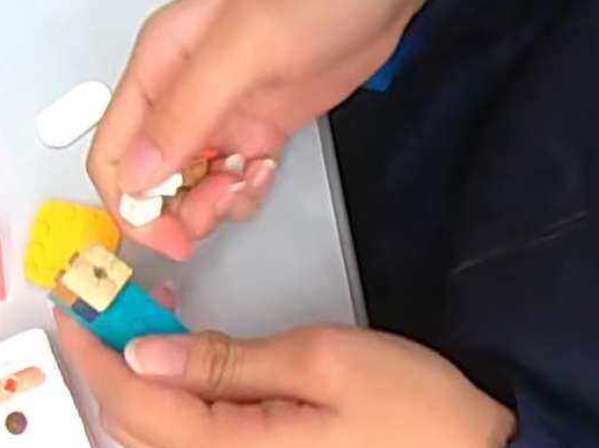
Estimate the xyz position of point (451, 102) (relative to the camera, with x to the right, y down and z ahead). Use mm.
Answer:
(60, -48, 362)

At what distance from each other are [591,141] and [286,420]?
11.7 centimetres

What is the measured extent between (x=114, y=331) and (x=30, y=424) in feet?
0.168

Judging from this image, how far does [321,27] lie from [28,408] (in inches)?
6.13

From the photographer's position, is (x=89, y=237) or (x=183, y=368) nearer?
(x=183, y=368)

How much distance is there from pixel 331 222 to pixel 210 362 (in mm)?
95

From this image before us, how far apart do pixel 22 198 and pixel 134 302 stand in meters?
0.084

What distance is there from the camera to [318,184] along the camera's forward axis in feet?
1.109

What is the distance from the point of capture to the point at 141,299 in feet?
0.883

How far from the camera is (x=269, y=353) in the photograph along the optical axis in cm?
25.7

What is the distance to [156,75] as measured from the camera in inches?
10.50

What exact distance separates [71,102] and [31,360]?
102mm

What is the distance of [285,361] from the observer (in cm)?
25.2

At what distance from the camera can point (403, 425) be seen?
252 millimetres

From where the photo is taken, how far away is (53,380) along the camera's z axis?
0.954 ft

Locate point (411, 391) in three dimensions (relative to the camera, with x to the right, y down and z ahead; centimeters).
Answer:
(3.2, 4.8, 25.4)

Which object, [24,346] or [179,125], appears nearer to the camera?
[179,125]

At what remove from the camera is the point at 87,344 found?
26.2 centimetres

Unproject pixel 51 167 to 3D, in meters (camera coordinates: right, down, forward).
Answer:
(-0.094, -0.022, 0.326)

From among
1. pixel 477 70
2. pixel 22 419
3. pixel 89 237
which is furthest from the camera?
pixel 477 70

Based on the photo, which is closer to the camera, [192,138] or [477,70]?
[192,138]

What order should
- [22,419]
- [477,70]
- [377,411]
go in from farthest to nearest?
[477,70] → [22,419] → [377,411]

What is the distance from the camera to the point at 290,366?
0.821ft
